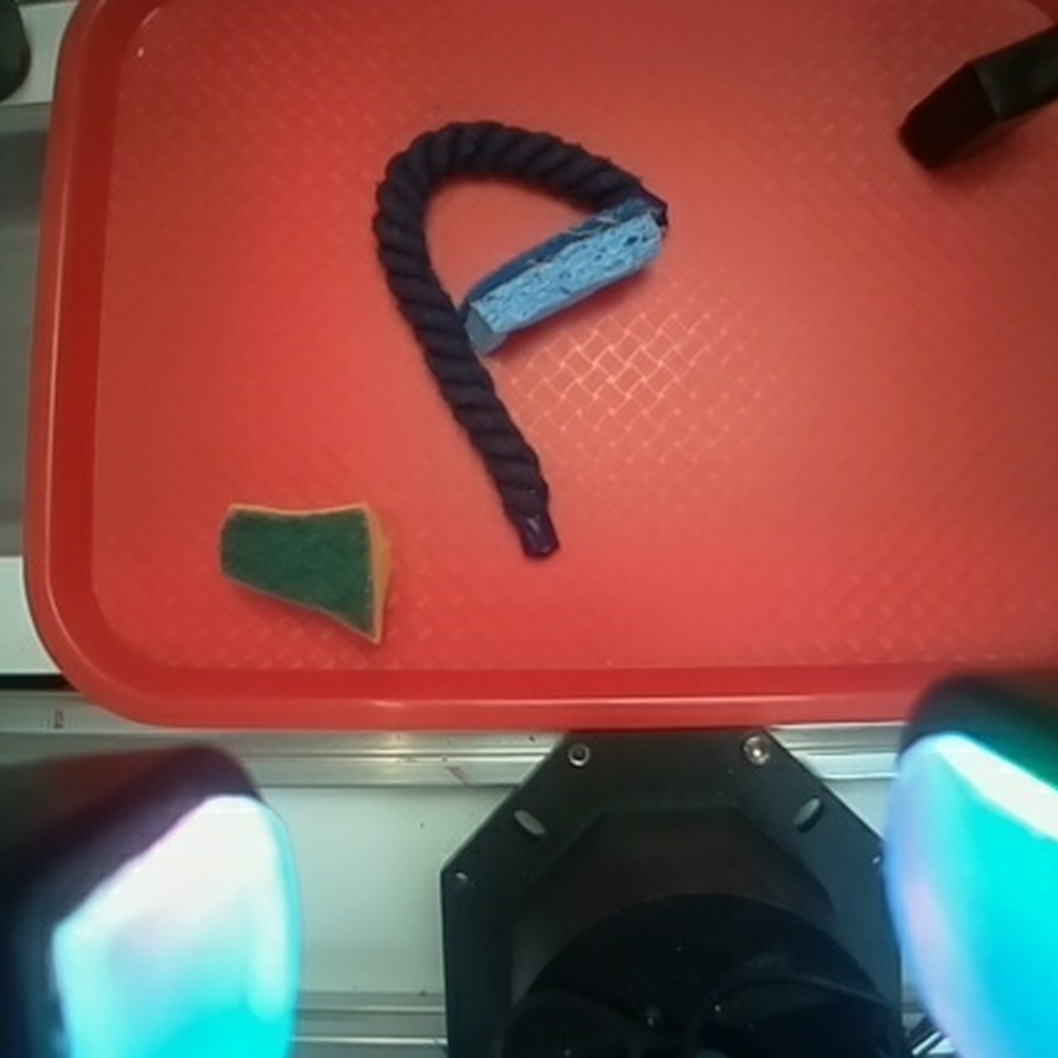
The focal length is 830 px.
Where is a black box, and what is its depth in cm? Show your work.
Pixel: (994, 96)
Edge pixels: (970, 61), (1008, 123)
Span in the image = sqrt((1008 - 970)^2 + (123 - 61)^2) = 73 px
Physical span: about 2.4 cm
Distance from the camera = focal length * physical span / span in the image = 830 * 2.4 / 73 = 27.3 cm
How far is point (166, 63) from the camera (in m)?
0.304
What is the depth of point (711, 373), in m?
0.300
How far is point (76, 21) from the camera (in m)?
0.292
